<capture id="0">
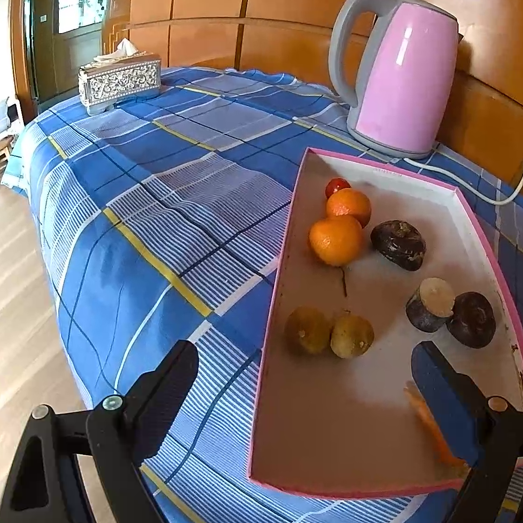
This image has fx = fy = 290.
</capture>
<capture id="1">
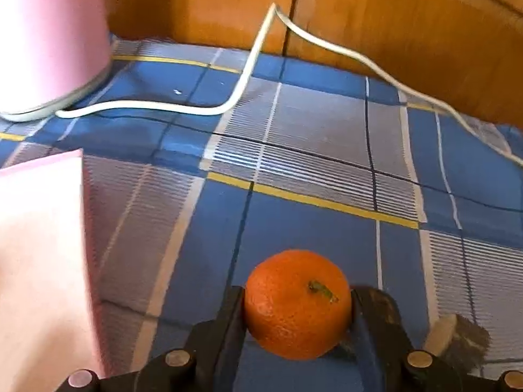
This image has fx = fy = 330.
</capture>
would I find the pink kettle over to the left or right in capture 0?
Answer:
right
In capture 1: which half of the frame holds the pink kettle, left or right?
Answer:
left
